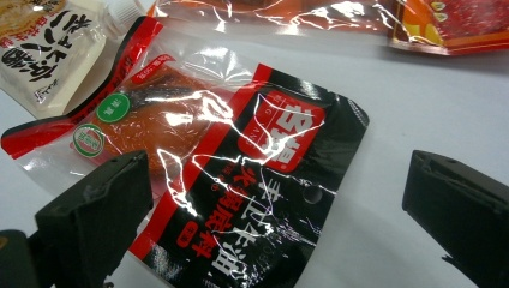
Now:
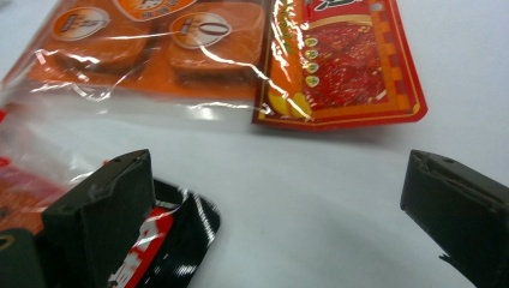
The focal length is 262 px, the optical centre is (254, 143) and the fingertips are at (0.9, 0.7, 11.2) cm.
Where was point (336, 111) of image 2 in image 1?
[471, 38]
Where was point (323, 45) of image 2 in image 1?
out of view
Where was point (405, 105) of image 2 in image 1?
out of view
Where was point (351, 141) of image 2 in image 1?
[487, 66]
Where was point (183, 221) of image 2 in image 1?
[334, 116]
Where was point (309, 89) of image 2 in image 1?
[437, 23]
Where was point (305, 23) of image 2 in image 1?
out of view
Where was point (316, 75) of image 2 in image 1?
[443, 12]
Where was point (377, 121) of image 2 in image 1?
out of view
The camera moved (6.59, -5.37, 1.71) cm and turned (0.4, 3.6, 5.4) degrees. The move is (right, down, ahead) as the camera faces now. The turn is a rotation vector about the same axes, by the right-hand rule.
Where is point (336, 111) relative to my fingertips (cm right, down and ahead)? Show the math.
Same point in image 1: (471, 38)
Lens distortion: small
With the camera's turn undone = (471, 38) rotated by (-0.4, -3.6, -5.4) degrees = (434, 27)
Disparity in x = 434 - 336 = 98 px
Pixels from centre = 434 - 254 = 180 px
Depth = (focal length · move right - pixels from centre · move ahead) / disparity = (262 · 6.59 - 180 · 1.71) / 98 = (1726.58 - 307.8) / 98 = 1418.78 / 98 = 14.5 cm
Right of the camera = (x - centre x) · depth / focal length = (336 - 254) · 14.5 / 262 = 4.5 cm
Down from the camera = (y - centre y) · depth / focal length = (111 - 143) · 14.5 / 262 = -1.8 cm
From the fingertips = (right, down, depth) - fingertips = (4.5, -1.8, 14.5) - (0.9, 0.7, 11.2) = (3.6, -2.5, 3.3) cm
Between the fingers? no
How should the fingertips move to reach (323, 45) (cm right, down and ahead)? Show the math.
Same point in image 1: out of view, so can't triangulate
Depth by eye ≈ 17.0 cm
Right of the camera = (x - centre x) · depth / focal length = (323 - 254) · 17.0 / 262 = 4.5 cm
Down from the camera = (y - centre y) · depth / focal length = (45 - 143) · 17.0 / 262 = -6.4 cm
From the fingertips = (right, down, depth) - fingertips = (4.5, -6.4, 17.0) - (0.9, 0.7, 11.2) = (3.6, -7.1, 5.8) cm
Between the fingers? no
